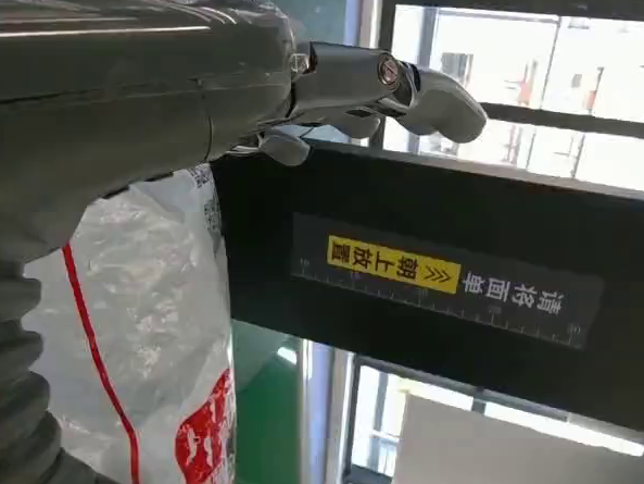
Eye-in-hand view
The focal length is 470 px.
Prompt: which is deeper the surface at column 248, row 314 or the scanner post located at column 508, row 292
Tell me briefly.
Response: My answer is the surface at column 248, row 314.

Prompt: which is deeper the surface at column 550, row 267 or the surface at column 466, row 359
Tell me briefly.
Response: My answer is the surface at column 466, row 359.

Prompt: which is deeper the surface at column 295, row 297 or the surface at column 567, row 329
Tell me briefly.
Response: My answer is the surface at column 295, row 297.

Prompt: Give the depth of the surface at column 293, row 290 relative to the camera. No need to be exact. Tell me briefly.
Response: About 319 millimeters.

